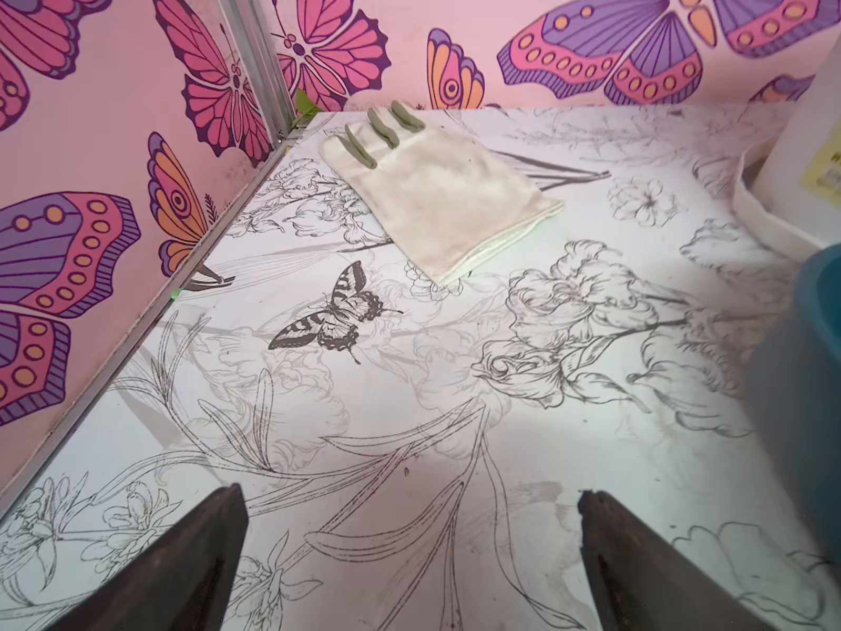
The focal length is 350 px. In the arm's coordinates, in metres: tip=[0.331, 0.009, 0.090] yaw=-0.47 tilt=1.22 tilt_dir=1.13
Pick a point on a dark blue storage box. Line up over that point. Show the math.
Dark blue storage box: pixel (813, 395)
Spot straight below the gripper: (432, 566)
Error right in the picture ≈ 0.153 m
Error up in the picture ≈ 0.041 m
Picture right, in the arm's axes = (cos(yaw), sin(yaw)) = (cos(-0.47), sin(-0.47)) = (0.892, -0.453)
Picture up, in the arm's axes = (-sin(yaw), cos(yaw)) = (0.453, 0.892)
Move = error right × picture right + error up × picture up = 0.153 × (0.892, -0.453) + 0.041 × (0.453, 0.892) = (0.155, -0.033) m
Goal = tip + move = (0.331, 0.009) + (0.155, -0.033) = (0.486, -0.024) m
Length of the move = √(0.155² + (-0.033)²) = 0.158 m
Lined up already (within 0.02 m)? 0.158 ≥ 0.02, so no
